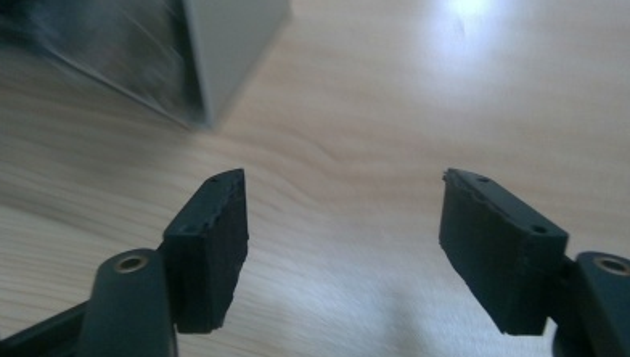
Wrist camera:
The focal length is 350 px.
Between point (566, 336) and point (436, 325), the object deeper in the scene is point (436, 325).
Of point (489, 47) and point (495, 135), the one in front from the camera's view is point (495, 135).
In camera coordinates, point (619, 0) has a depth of 25 cm.
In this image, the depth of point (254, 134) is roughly 19 cm.
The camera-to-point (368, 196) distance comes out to 16 cm.
